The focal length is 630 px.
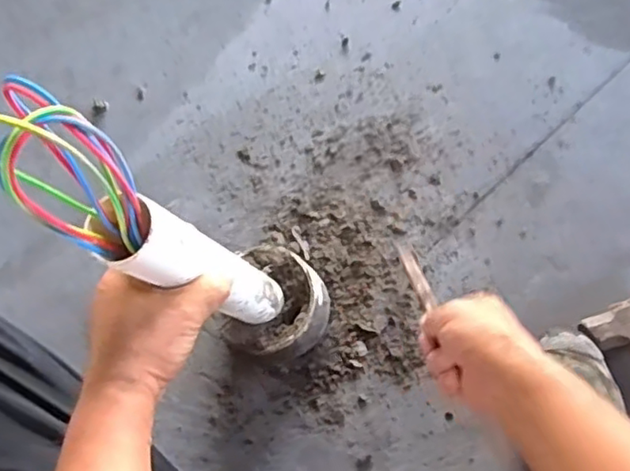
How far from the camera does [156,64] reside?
0.816 m

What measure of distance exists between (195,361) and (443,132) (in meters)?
0.398

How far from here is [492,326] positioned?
0.474 metres

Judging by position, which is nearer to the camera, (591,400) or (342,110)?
(591,400)

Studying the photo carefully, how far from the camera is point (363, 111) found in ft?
2.563

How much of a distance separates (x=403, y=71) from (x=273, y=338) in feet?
1.239

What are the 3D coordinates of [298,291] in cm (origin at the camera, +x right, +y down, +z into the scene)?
(-1.7, 5.7, 64.9)

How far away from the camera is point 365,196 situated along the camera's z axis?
0.741 meters

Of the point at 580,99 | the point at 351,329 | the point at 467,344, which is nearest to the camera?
the point at 467,344

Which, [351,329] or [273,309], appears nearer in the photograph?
[273,309]

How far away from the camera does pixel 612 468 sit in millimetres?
377

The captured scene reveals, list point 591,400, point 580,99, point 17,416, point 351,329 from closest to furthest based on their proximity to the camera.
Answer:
point 591,400 < point 17,416 < point 351,329 < point 580,99

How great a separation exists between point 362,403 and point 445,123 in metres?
0.348

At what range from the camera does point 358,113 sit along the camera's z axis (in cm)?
78.3

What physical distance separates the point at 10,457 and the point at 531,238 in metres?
0.569

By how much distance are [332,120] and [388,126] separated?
0.069 m

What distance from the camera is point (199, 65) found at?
81.4cm

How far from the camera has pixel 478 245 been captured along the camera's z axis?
718 millimetres

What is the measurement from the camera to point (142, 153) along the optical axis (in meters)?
0.771

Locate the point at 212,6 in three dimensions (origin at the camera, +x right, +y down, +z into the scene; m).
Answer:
(-0.136, -0.304, 0.840)

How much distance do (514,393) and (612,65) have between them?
0.524m

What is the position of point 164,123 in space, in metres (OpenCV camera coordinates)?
(-0.188, -0.140, 0.788)
